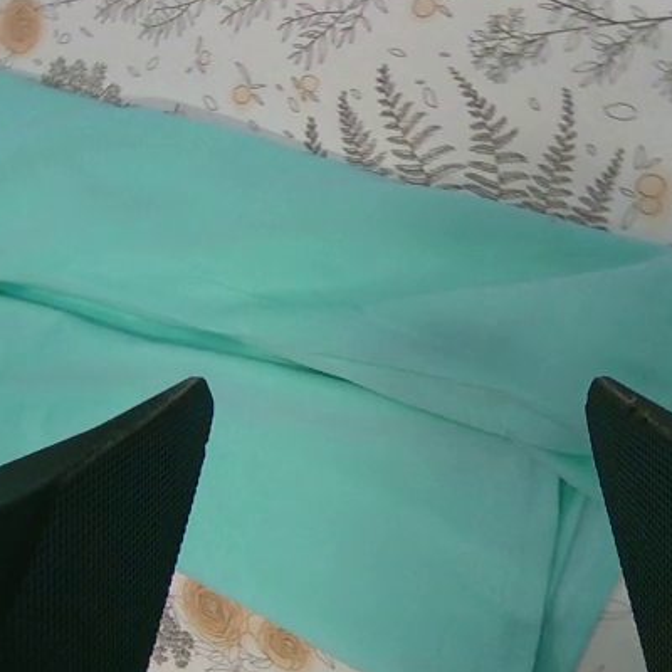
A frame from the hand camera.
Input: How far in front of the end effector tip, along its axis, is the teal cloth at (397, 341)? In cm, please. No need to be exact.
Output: 7 cm
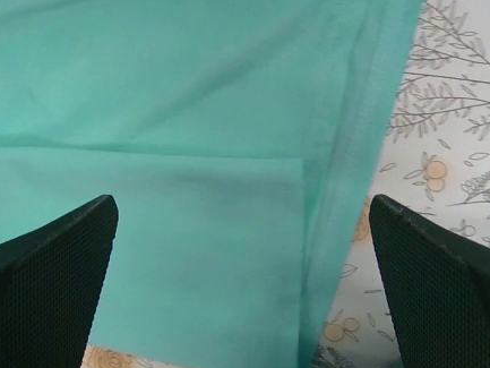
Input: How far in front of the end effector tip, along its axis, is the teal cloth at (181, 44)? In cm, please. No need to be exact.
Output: 12 cm
